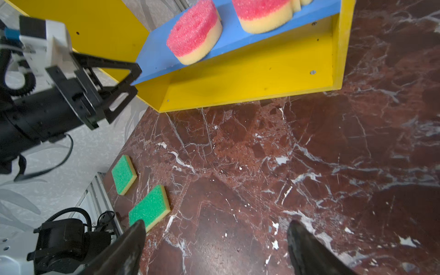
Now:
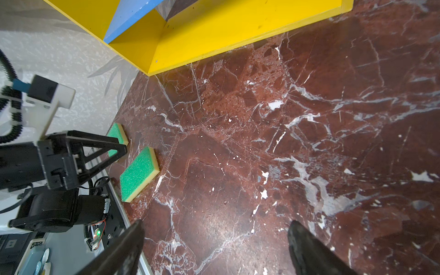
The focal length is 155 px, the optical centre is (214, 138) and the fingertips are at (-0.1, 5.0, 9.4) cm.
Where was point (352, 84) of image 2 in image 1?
[346, 152]
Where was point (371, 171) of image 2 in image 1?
[367, 232]
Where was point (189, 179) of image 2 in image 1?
[202, 222]
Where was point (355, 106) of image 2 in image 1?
[349, 172]
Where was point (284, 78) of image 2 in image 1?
[288, 136]
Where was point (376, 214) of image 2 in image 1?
[374, 273]
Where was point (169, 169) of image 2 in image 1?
[180, 209]
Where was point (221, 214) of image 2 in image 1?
[235, 261]
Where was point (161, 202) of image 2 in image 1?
[172, 243]
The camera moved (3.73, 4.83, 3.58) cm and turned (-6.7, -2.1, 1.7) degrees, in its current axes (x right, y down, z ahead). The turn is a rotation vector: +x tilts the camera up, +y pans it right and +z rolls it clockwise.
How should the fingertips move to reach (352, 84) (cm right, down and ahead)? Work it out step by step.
In image 1: (346, 152)
Lens distortion: small, but non-square pixels can throw off triangulation
Depth by eye ≈ 18.8 cm
Right of the camera ≈ 16.8 cm
Down from the camera ≈ -6.1 cm
Offset = (right, down, depth) - fingertips = (16.8, -6.1, 18.8) - (-0.1, 5.0, 9.4) = (16.9, -11.1, 9.4) cm
Would closing now pinch that exact spot? no
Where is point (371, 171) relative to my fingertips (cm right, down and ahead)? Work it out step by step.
In image 1: (367, 232)
Lens distortion: small, but non-square pixels can throw off triangulation
Depth by eye ≈ 15.8 cm
Right of the camera ≈ 16.0 cm
Down from the camera ≈ 3.1 cm
Offset = (right, down, depth) - fingertips = (16.0, 3.1, 15.8) - (-0.1, 5.0, 9.4) = (16.1, -1.9, 6.4) cm
Would closing now pinch that exact spot? no
